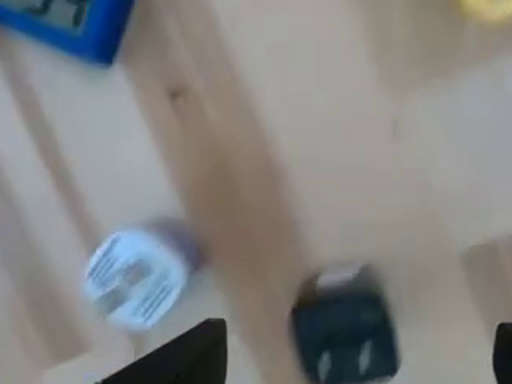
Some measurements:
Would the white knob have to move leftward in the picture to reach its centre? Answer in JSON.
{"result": "no"}

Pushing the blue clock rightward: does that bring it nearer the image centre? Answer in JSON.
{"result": "yes"}

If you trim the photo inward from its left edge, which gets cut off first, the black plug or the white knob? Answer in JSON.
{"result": "the white knob"}

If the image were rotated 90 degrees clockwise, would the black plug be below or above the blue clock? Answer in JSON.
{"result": "below"}

